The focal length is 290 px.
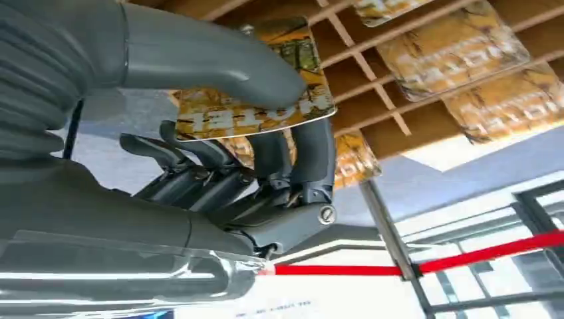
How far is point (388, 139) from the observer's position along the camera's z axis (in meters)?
0.219

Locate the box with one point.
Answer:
[459, 56]

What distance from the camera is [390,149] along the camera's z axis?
0.217 meters
